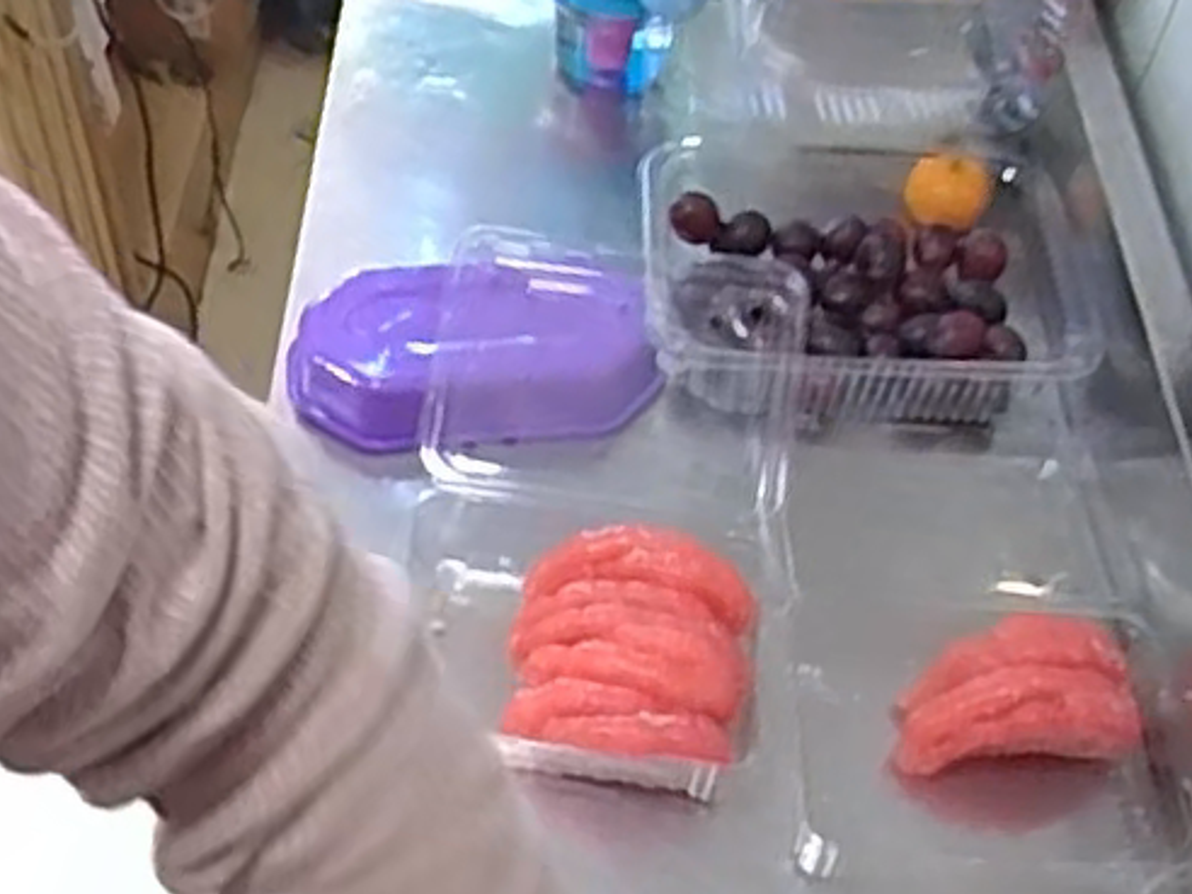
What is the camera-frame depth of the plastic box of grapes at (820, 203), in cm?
78.7
